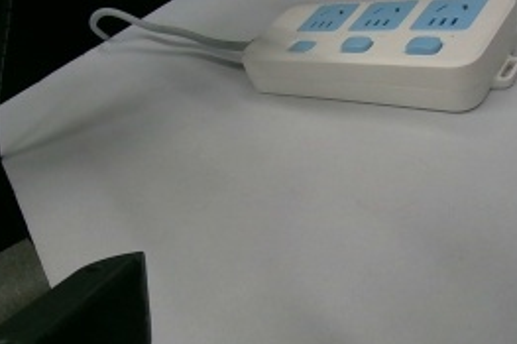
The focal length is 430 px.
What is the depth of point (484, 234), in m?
0.18
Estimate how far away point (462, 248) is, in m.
0.17
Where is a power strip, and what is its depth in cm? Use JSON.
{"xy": [405, 52], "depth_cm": 22.6}
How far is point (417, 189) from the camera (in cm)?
20.3
